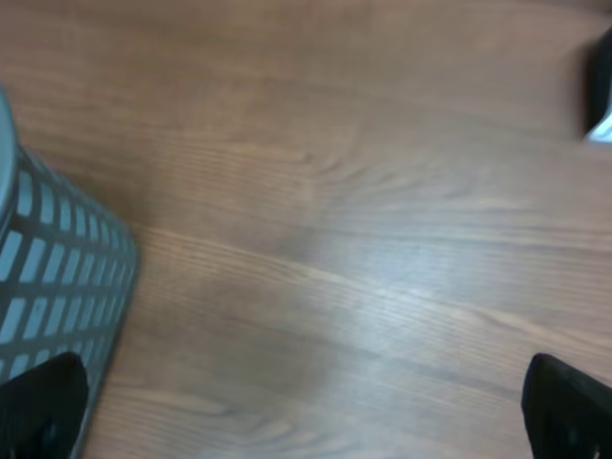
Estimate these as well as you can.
In gripper-forward terms, how far away is the grey basket at (12, 263) from the tips?
[A] 12.1 cm
[B] 7.3 cm
Answer:
[A]
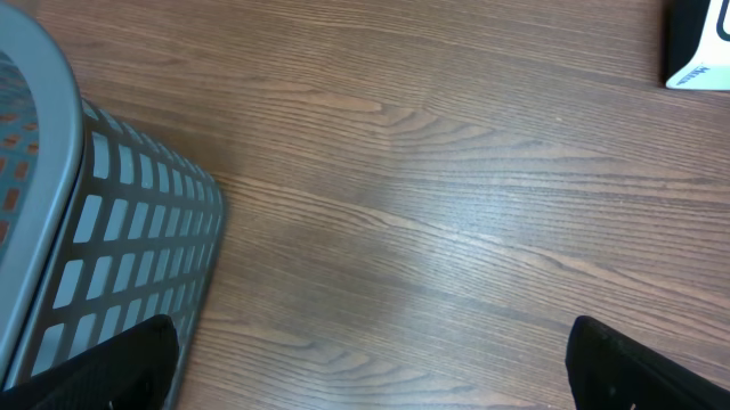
In gripper-forward terms, how far away is the grey basket at (112, 220) from the tips?
[A] 63.5 cm
[B] 36.7 cm
[C] 21.2 cm
[D] 12.2 cm
Answer:
[D]
